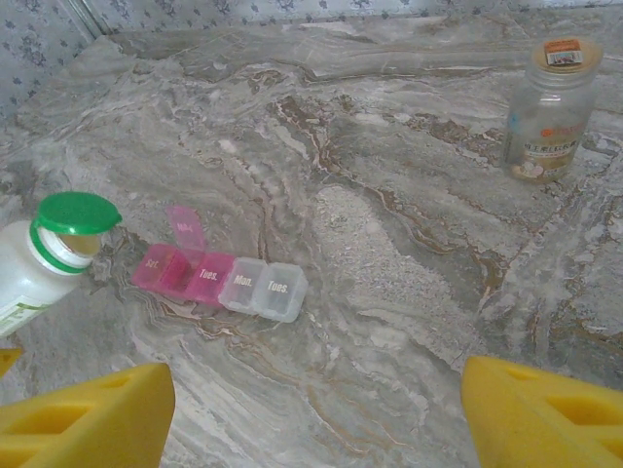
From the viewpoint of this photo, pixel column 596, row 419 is 0.070 metres away.
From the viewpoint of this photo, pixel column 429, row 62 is 0.418 metres away.
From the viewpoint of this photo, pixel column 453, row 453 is 0.208 metres away.
